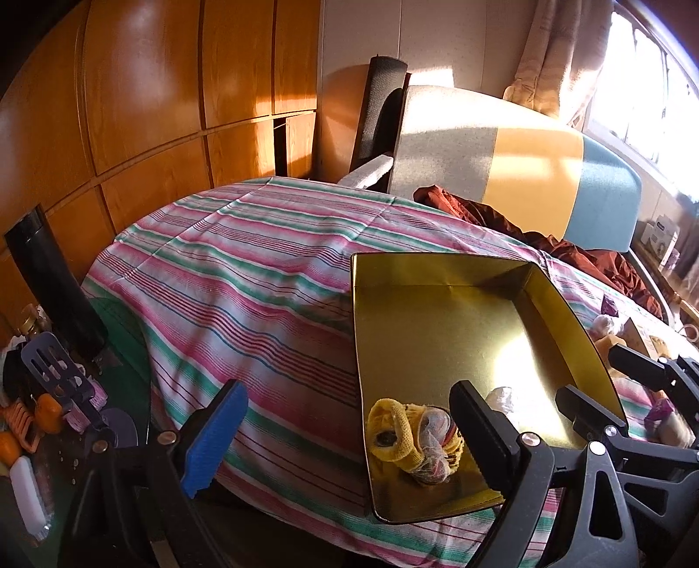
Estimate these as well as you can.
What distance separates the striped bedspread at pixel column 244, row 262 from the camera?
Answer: About 38.2 centimetres.
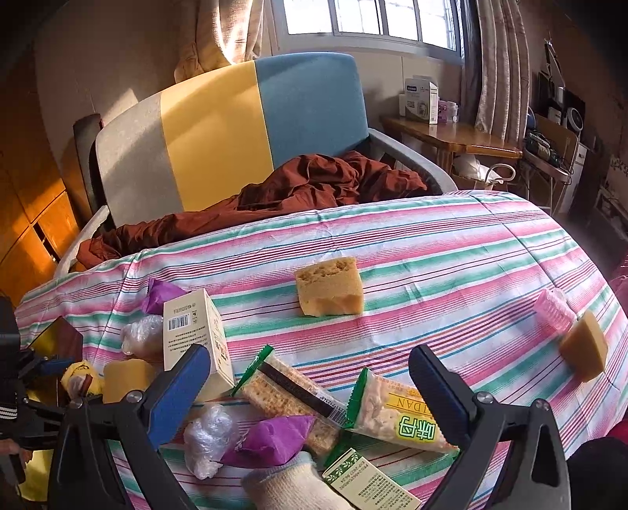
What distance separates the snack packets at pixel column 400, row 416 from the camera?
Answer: About 14.4 centimetres.
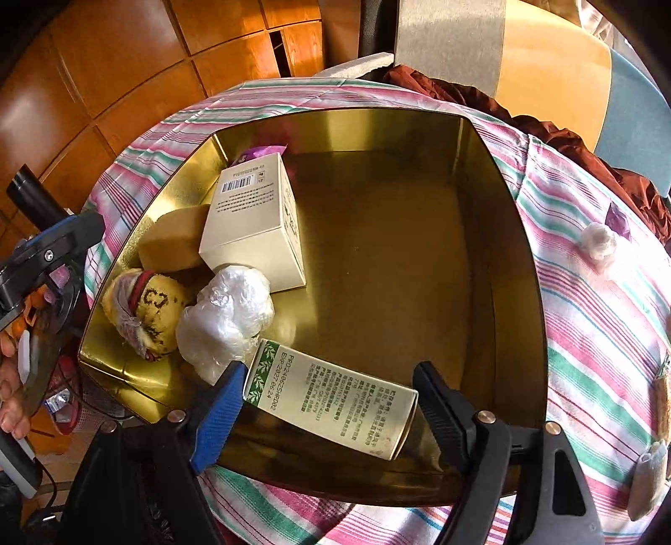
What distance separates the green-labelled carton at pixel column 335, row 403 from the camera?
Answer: About 9.6 centimetres.
